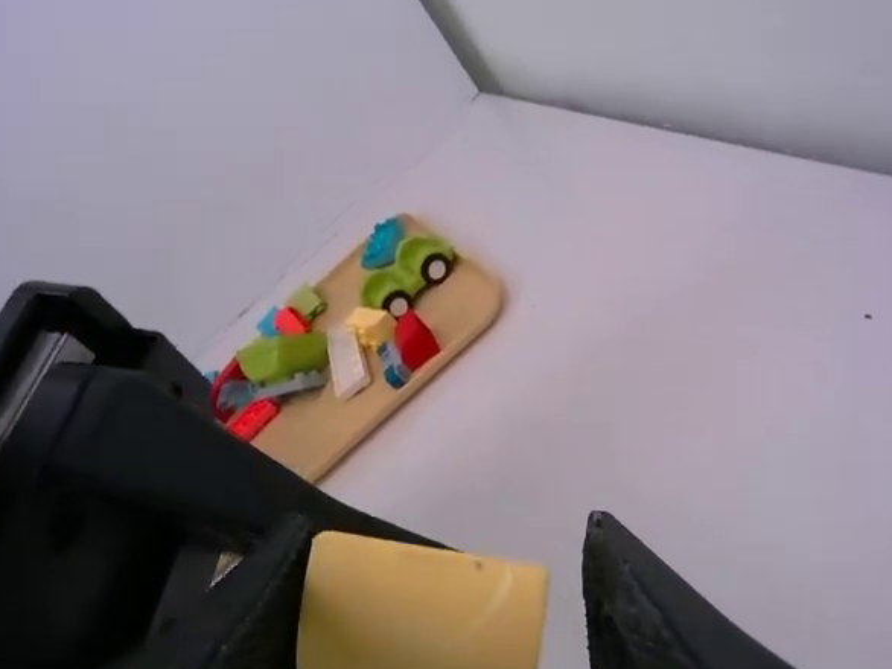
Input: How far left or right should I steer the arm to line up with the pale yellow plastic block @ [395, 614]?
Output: Left 7 millimetres
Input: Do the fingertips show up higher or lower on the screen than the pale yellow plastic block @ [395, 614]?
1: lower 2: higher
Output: 2: higher
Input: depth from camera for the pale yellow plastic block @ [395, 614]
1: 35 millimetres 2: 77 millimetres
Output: 2: 77 millimetres
